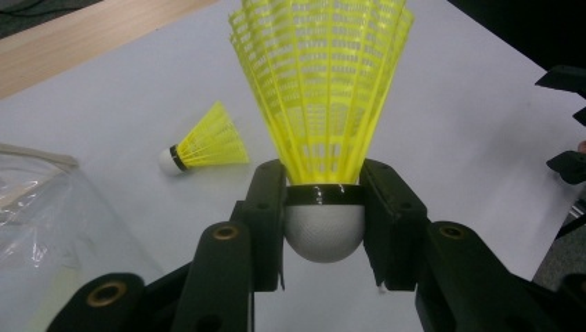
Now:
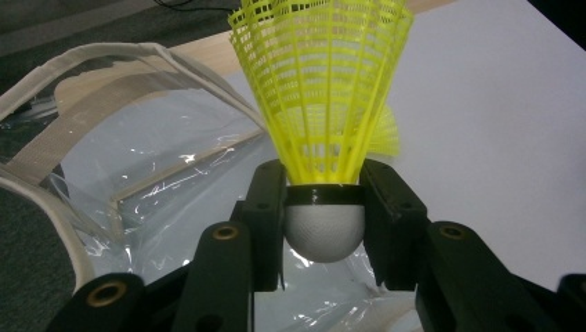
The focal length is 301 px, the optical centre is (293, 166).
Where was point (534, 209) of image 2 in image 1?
[420, 184]
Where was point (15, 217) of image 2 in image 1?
out of view
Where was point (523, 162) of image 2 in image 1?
[401, 132]
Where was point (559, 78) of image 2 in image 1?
[424, 31]
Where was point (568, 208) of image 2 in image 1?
[453, 173]
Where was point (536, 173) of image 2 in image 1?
[417, 142]
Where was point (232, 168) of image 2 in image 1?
[19, 234]
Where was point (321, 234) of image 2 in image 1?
moved
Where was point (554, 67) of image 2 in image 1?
[419, 19]
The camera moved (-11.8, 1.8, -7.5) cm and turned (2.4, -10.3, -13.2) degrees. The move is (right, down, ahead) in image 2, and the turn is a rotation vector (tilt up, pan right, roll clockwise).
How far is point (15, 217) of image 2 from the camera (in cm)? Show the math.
Same point in image 1: out of view, so can't triangulate
Depth by eye ≈ 99.4 cm
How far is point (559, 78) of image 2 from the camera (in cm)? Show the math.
Same point in image 1: (424, 31)
Lens distortion: small
Without the rotation = (424, 31) rotated by (-2.4, 10.3, 13.2) degrees = (521, 75)
Parallax in x = 521 − 559 = -38 px
Pixels from centre = 521 − 293 = 228 px
Depth = (focal length × move right − pixels from centre × move ahead) / parallax = (301 × (-11.8) − 228 × (-7.5)) / (-38) = (-3551.8 − (-1710)) / (-38) = -1841.8 / (-38) = 48.5 cm
